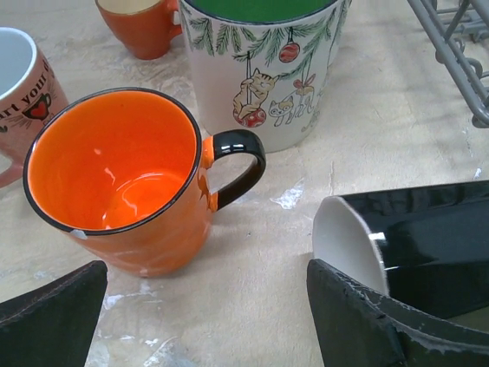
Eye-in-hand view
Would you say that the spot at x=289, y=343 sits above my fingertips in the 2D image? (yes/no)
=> no
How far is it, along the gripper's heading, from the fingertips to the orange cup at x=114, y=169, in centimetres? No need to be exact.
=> 9 centimetres
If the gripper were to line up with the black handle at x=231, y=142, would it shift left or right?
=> right
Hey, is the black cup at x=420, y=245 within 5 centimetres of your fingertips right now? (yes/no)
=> no
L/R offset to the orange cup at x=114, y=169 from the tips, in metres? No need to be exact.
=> left: 0.07 metres
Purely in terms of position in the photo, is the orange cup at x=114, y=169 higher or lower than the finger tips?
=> higher
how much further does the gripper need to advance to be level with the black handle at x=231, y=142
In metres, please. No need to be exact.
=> 0.06 metres
